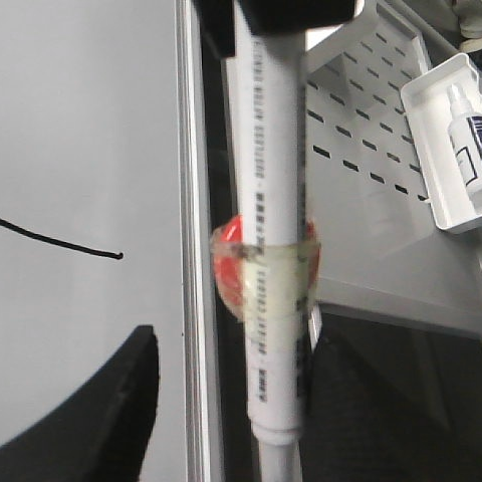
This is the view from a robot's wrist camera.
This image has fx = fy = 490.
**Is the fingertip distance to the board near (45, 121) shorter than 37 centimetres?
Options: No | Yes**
Yes

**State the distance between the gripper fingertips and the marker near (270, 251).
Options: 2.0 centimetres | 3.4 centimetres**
3.4 centimetres

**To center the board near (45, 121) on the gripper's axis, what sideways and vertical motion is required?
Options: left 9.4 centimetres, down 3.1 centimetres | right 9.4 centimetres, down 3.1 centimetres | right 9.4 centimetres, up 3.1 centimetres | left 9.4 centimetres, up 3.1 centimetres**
left 9.4 centimetres, up 3.1 centimetres

